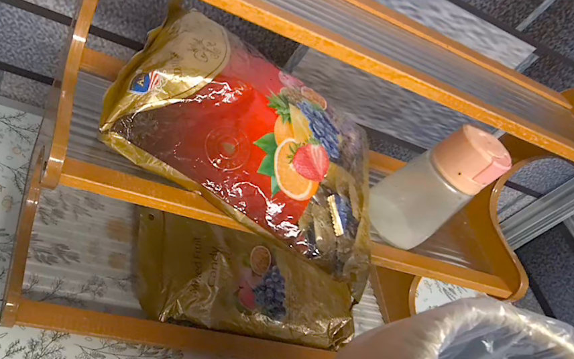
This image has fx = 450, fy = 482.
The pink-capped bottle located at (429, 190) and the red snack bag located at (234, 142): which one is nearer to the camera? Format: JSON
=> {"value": "red snack bag"}
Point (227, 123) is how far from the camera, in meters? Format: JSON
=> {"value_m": 0.347}
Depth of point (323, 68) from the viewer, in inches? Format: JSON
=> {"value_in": 24.1}
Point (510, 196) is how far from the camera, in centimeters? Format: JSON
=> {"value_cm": 94.0}
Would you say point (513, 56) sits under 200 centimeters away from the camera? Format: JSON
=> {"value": true}
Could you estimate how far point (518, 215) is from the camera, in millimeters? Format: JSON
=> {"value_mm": 976}
